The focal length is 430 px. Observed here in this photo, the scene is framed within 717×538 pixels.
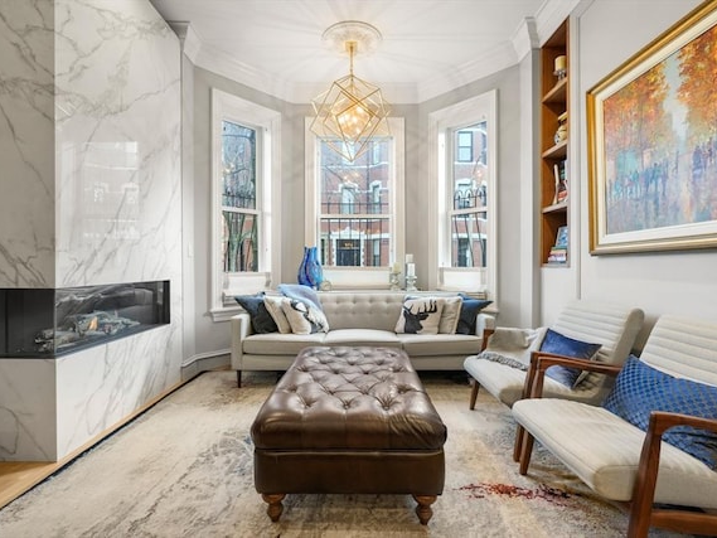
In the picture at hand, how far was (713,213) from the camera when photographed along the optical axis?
1.90 meters

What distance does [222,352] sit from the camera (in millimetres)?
4299

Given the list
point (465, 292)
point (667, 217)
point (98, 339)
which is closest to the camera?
point (667, 217)

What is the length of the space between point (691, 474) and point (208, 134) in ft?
13.8

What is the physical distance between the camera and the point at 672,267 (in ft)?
7.26

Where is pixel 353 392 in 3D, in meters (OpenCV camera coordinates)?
(-0.02, 0.59, 2.07)

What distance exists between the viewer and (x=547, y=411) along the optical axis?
189 centimetres

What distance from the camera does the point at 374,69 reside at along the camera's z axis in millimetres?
4473

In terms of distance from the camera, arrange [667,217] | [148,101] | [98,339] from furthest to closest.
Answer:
[148,101] > [98,339] > [667,217]

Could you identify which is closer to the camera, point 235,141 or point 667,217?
point 667,217

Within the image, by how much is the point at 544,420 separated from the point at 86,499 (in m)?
2.02

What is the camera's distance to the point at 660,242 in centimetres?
223

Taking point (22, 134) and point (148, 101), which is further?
point (148, 101)

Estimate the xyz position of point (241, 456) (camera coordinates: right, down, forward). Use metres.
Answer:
(-0.63, 1.01, 2.32)

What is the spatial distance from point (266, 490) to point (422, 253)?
3.46 m

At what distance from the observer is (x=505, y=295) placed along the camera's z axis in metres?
4.17

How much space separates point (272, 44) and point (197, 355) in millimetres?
2961

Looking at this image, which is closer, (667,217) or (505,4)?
(667,217)

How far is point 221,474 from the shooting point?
7.00 feet

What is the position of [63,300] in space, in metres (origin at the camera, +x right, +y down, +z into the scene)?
(-1.66, 0.18, 2.42)

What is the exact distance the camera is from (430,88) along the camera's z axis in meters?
4.71

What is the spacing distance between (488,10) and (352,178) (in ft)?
7.00

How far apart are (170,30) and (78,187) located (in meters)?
1.83
